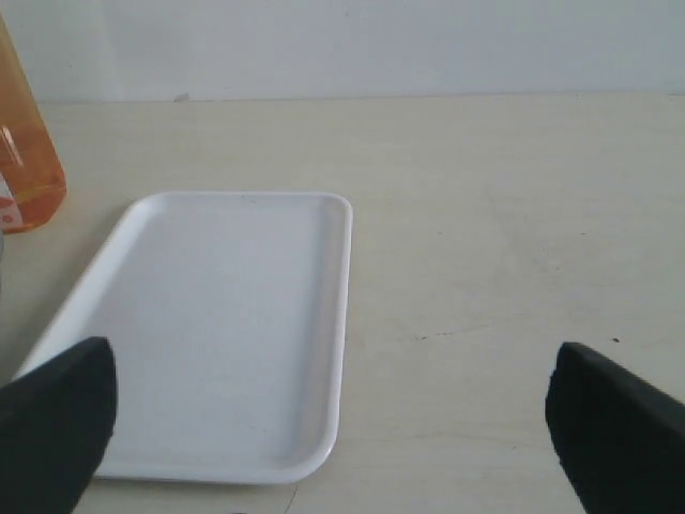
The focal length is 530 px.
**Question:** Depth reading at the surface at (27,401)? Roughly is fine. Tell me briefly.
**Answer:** Roughly 3 in.

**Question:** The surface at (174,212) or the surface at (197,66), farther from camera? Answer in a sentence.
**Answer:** It's the surface at (197,66).

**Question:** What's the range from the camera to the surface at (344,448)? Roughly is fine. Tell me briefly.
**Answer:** Close to 11 in.

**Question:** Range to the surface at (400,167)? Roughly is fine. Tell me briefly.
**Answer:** About 20 in.

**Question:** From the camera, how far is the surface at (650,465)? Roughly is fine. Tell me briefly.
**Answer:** 3 in or so.

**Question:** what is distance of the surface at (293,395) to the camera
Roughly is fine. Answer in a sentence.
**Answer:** It's about 12 in away.

